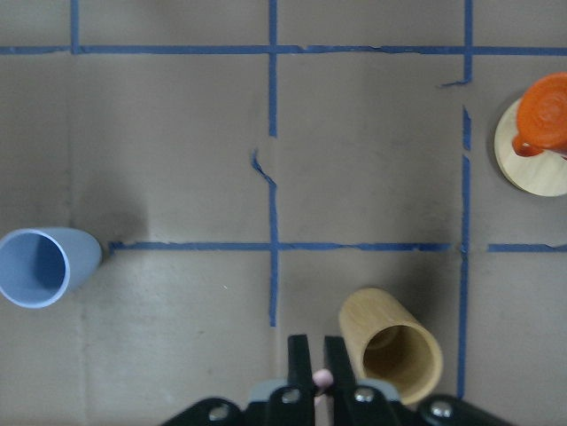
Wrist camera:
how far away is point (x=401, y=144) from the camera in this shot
49.8 centimetres
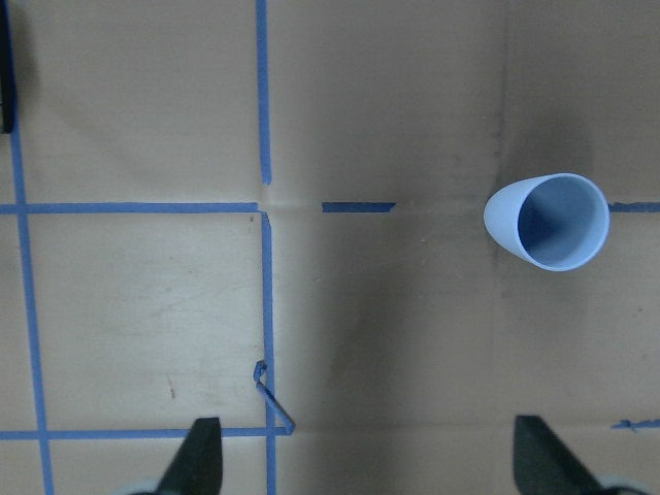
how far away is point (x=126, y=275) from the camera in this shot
47.8 centimetres
